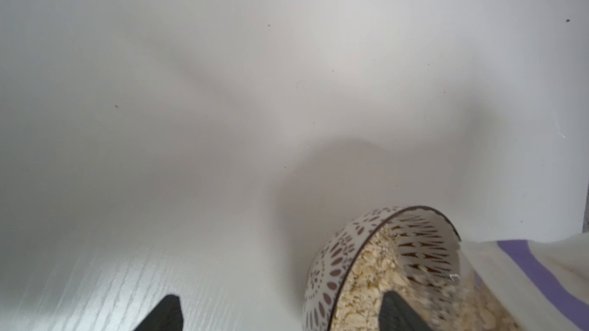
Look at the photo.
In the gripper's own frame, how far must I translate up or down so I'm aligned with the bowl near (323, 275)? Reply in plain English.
Move 2.6 centimetres down.
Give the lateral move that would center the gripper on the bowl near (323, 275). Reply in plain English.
1.8 centimetres to the right.
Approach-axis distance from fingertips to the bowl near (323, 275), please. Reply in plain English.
3.0 centimetres ahead.
